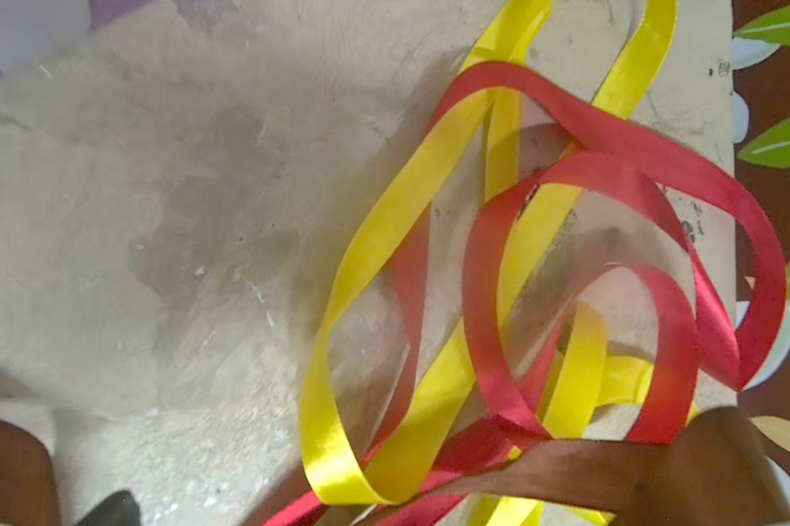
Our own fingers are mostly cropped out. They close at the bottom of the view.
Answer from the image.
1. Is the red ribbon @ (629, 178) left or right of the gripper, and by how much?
Right: 10.3 centimetres
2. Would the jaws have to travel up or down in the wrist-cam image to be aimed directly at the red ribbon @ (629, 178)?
Up
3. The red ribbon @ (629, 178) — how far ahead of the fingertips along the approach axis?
Around 13.7 centimetres
